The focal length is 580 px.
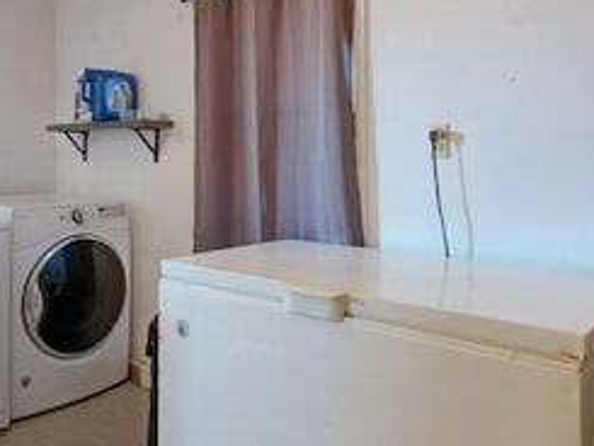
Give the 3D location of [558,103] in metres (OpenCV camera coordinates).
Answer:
(0.72, -0.35, 1.70)

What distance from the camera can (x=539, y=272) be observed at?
1647mm

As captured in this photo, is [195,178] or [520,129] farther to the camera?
[195,178]

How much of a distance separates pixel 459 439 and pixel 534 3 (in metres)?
1.20

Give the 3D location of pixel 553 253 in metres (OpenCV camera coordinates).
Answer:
(0.70, 0.07, 1.76)

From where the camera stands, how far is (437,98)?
6.27 feet

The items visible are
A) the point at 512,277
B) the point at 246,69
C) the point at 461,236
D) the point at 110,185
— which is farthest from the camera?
the point at 110,185

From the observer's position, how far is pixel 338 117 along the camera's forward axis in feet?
6.76

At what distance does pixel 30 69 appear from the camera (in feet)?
10.1

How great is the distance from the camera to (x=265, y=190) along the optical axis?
2295 millimetres

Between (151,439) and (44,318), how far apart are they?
0.75 m

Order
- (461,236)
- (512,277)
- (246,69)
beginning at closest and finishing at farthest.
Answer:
(512,277) < (461,236) < (246,69)

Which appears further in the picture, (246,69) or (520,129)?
(246,69)

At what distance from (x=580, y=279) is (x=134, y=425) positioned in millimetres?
1794

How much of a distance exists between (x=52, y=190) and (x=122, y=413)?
1399 mm

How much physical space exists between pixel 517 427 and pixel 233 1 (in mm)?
1868

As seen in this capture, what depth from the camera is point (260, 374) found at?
4.81ft

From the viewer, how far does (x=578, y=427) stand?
1118mm

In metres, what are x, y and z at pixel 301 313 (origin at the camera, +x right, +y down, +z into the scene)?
(0.00, 0.20, 1.38)

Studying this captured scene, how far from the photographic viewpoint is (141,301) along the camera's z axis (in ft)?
9.42

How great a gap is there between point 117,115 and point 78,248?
0.66m

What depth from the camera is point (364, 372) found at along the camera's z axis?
1.31m
